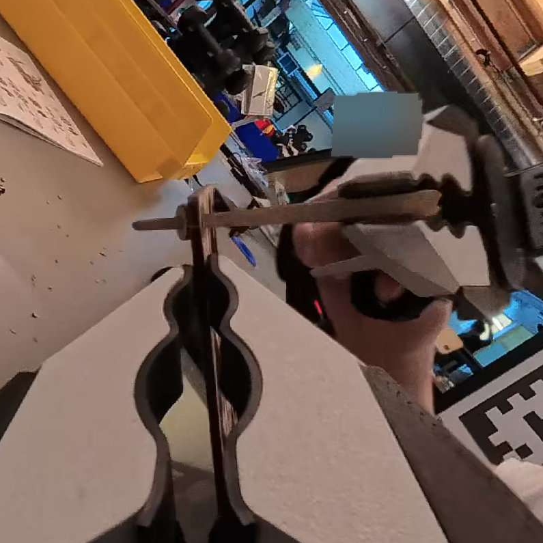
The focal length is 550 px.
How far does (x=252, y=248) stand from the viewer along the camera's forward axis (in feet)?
3.79

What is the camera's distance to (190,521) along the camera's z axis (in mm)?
247

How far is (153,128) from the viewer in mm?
556

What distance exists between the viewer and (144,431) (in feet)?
0.26

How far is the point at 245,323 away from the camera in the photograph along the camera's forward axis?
10.7cm

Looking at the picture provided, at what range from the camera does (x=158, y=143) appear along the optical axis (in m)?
0.56

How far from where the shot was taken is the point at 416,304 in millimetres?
244

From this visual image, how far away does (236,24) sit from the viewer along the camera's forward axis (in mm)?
1251
